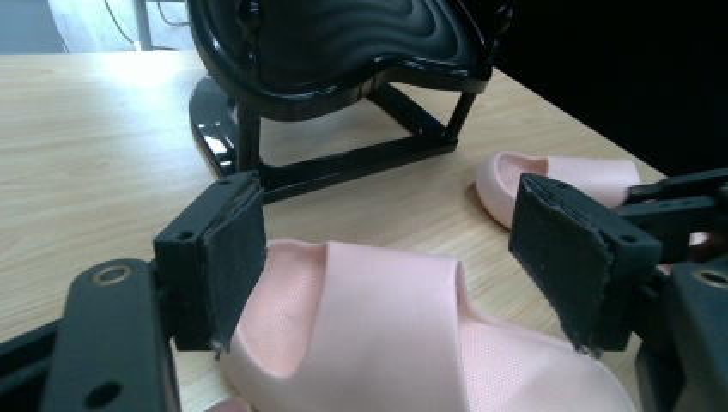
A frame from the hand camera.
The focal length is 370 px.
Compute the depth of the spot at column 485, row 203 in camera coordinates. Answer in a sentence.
The distance between the lens and the spot at column 485, row 203 is 360 mm.
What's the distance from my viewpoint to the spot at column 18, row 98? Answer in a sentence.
The distance from the camera to the spot at column 18, row 98 is 336 mm.
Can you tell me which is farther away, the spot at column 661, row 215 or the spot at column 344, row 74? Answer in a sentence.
Of the spot at column 661, row 215 and the spot at column 344, row 74, the camera is farther from the spot at column 344, row 74.
